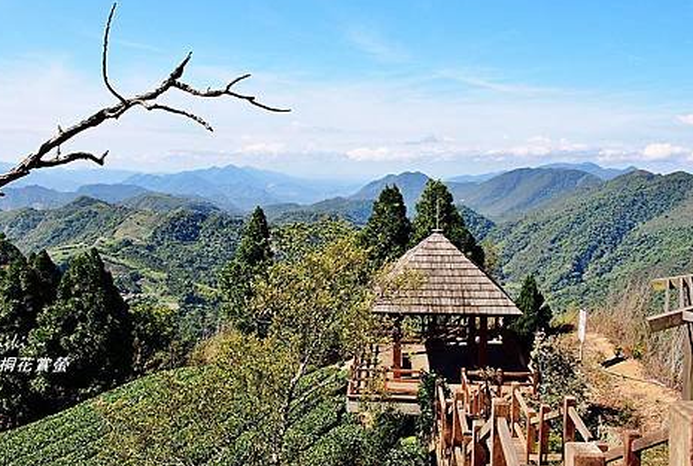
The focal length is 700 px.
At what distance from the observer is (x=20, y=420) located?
70.4ft

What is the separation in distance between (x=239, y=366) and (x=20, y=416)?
55.1ft

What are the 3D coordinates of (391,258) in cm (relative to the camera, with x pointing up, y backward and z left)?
(-71, -1986, -125)

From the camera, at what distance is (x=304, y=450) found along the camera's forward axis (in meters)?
11.9

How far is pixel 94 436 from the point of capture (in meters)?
17.5

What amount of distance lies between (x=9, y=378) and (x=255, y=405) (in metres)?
16.5

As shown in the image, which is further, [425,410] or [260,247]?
[260,247]

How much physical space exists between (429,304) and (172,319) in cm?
1866

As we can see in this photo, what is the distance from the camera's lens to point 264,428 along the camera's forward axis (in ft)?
27.5

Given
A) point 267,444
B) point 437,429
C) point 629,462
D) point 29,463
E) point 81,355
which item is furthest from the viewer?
point 81,355

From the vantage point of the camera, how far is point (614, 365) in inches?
591

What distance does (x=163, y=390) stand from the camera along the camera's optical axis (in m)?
7.72

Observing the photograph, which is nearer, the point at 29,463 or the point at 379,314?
the point at 379,314

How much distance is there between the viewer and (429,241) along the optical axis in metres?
14.3

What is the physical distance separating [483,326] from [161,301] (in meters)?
65.9

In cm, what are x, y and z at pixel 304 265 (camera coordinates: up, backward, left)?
(-41, -880, 52)

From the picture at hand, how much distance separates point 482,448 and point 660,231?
75947mm

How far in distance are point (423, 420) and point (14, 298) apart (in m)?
16.8

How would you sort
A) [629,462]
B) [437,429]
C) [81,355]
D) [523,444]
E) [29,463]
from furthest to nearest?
1. [81,355]
2. [29,463]
3. [437,429]
4. [523,444]
5. [629,462]

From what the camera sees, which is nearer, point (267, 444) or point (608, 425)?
point (267, 444)

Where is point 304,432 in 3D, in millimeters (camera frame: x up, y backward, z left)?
(-3630, -12892, 762)

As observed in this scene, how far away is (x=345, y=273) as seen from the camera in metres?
8.94

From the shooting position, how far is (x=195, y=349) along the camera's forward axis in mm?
28439
